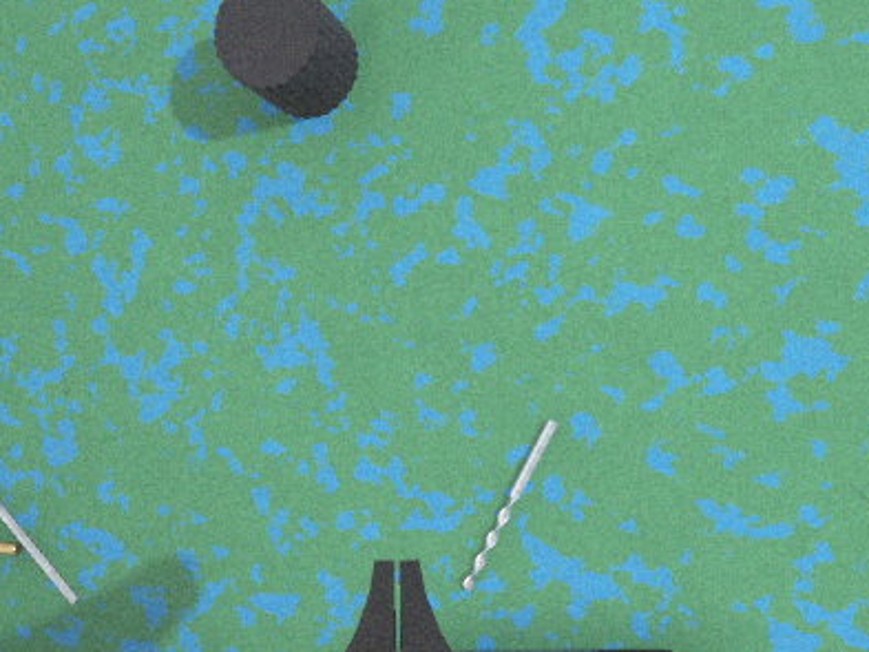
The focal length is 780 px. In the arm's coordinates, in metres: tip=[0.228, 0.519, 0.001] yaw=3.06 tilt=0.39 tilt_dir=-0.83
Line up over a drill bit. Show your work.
Drill bit: pixel (514, 498)
Spot straight below the gripper: (486, 495)
Offset right in the picture ≈ 0.008 m
Offset up in the picture ≈ 0.001 m
Picture right, in the arm's axes = (cos(yaw), sin(yaw)) = (cos(3.06), sin(3.06)) = (-0.997, 0.082)
Picture up, in the arm's axes = (-sin(yaw), cos(yaw)) = (-0.082, -0.997)
Move = offset right * picture right + offset up * picture up = 0.008 * (-0.997, 0.082) + 0.001 * (-0.082, -0.997) = (-0.008, 0.000) m
Goal = tip + move = (0.228, 0.519) + (-0.008, 0.000) = (0.220, 0.519) m
Length of the move = sqrt((-0.008)^2 + 0.000^2) = 0.008 m
Lined up already (within 0.02 m)? 0.008 < 0.02, so yes
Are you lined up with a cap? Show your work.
Cap: pixel (286, 45)
Spot straight below the gripper: (486, 495)
Offset right in the picture ≈ -0.047 m
Offset up in the picture ≈ 0.125 m
Picture right, in the arm's axes = (cos(yaw), sin(yaw)) = (cos(3.06), sin(3.06)) = (-0.997, 0.082)
Picture up, in the arm's axes = (-sin(yaw), cos(yaw)) = (-0.082, -0.997)
Move = offset right * picture right + offset up * picture up = -0.047 * (-0.997, 0.082) + 0.125 * (-0.082, -0.997) = (0.037, -0.128) m
Goal = tip + move = (0.228, 0.519) + (0.037, -0.128) = (0.265, 0.391) m
Length of the move = sqrt(0.037^2 + (-0.128)^2) = 0.133 m
Lined up (within 0.02 m)? 0.133 >= 0.02, so no
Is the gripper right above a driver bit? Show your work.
Driver bit: pixel (27, 542)
Spot straight below the gripper: (486, 495)
Offset right in the picture ≈ -0.162 m
Offset up in the picture ≈ -0.023 m
Picture right, in the arm's axes = (cos(yaw), sin(yaw)) = (cos(3.06), sin(3.06)) = (-0.997, 0.082)
Picture up, in the arm's axes = (-sin(yaw), cos(yaw)) = (-0.082, -0.997)
Move = offset right * picture right + offset up * picture up = -0.162 * (-0.997, 0.082) + (-0.023) * (-0.082, -0.997) = (0.163, 0.010) m
Goal = tip + move = (0.228, 0.519) + (0.163, 0.010) = (0.391, 0.529) m
Length of the move = sqrt(0.163^2 + 0.010^2) = 0.163 m
Lined up (within 0.02 m)? 0.163 >= 0.02, so no
